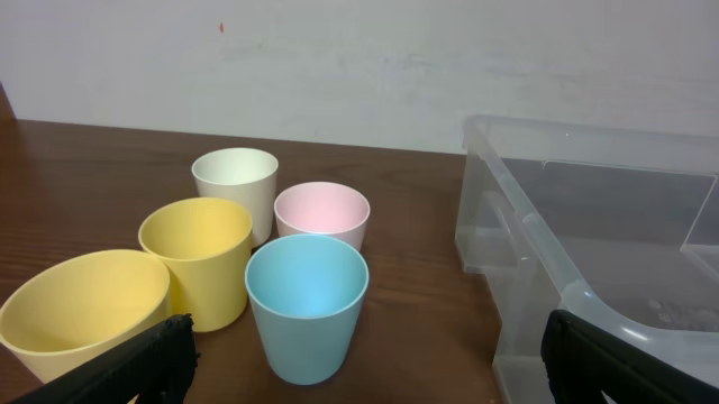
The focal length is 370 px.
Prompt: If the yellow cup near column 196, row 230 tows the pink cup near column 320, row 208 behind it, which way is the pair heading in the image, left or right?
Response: left

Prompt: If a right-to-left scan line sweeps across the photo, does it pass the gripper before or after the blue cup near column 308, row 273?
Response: before

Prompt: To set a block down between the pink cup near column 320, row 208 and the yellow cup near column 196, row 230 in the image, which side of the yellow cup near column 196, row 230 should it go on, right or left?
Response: right

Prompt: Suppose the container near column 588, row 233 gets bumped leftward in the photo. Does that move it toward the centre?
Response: yes

